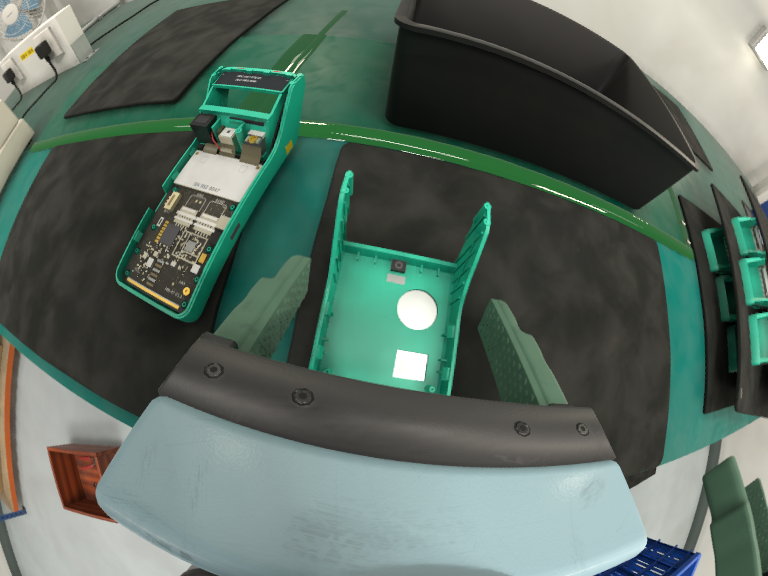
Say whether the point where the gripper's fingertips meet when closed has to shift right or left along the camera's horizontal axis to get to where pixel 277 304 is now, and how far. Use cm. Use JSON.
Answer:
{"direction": "left", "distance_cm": 4.7}

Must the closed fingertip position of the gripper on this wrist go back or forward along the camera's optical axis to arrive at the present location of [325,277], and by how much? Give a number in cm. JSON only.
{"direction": "forward", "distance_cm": 2.9}

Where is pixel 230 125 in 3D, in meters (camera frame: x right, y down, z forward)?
(-0.110, -0.117, 0.173)

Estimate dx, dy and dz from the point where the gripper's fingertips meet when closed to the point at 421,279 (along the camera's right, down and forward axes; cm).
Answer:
(1.5, -0.9, 3.2)

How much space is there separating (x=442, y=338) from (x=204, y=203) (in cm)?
18.2

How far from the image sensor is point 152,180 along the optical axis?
0.617 ft

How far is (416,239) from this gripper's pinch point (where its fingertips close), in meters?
0.06

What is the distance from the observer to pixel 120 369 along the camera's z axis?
145 mm

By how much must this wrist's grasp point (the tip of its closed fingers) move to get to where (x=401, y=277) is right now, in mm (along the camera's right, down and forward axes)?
(3, -10, 30)

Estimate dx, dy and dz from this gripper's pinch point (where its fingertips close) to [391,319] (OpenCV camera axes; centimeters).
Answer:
(-0.3, 1.5, 2.2)

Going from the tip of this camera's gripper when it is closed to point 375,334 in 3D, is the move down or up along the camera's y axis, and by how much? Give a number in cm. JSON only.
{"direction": "down", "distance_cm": 2.3}

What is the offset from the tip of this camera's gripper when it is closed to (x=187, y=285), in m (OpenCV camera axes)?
(-0.130, -0.005, 0.005)

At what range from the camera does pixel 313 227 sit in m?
0.20

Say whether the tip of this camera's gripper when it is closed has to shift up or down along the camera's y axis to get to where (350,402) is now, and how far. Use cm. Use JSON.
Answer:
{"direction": "down", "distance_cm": 2.0}

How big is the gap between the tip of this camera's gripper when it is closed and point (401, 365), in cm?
4.4

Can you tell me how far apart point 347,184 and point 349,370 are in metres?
0.10

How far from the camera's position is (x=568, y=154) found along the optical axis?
209 mm

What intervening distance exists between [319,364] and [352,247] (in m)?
0.07

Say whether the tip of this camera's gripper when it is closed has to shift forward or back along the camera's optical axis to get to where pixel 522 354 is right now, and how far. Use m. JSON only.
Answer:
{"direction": "back", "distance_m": 0.042}

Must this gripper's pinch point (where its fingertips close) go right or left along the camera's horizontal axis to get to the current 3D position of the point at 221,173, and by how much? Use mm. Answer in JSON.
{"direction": "left", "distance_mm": 123}
